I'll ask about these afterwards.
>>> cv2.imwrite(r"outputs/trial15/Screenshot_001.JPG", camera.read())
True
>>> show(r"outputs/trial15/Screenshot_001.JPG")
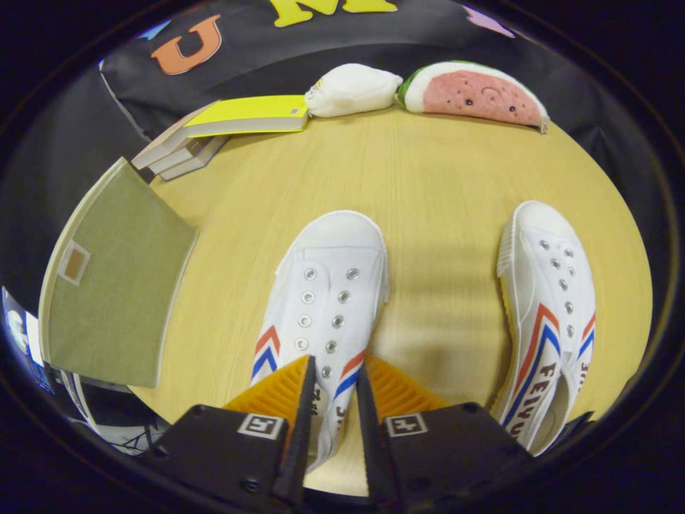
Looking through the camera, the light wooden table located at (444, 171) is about 23.5 centimeters away.
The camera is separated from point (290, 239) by 23.5 centimeters.
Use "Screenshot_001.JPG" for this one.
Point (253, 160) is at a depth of 37.4 centimeters.
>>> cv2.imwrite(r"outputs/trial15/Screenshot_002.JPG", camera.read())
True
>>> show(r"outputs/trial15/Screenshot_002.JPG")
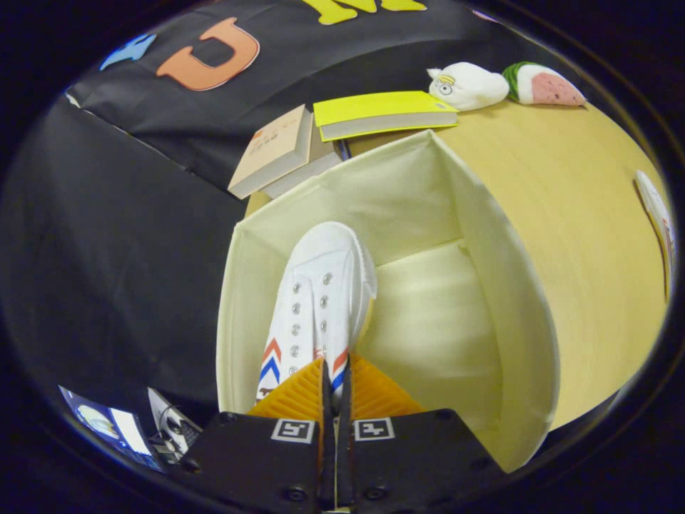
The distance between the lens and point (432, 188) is 19.3 centimeters.
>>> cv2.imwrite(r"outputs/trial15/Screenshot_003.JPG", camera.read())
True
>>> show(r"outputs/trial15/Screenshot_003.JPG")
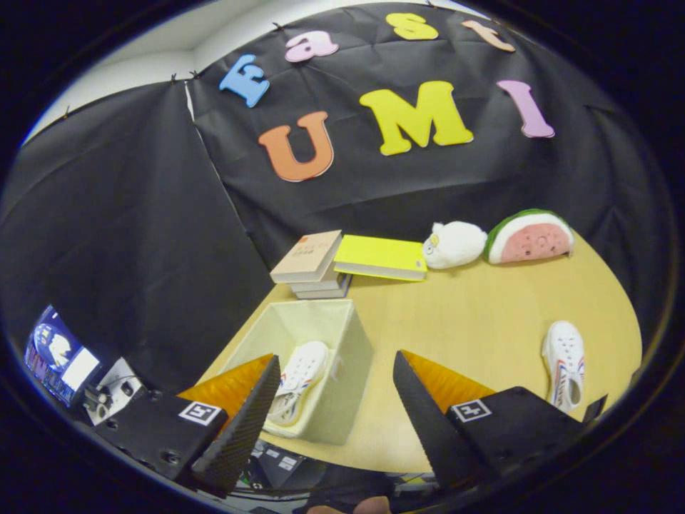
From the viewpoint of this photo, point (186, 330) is 76.6 centimeters away.
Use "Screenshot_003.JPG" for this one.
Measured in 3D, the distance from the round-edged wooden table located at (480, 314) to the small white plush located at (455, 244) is 23.8 centimeters.
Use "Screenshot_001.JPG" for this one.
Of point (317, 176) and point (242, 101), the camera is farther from point (242, 101).
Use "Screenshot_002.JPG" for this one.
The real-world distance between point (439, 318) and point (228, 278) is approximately 22.8 centimeters.
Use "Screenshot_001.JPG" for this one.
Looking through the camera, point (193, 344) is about 19.4 centimeters away.
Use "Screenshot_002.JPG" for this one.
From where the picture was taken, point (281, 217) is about 21.6 centimeters away.
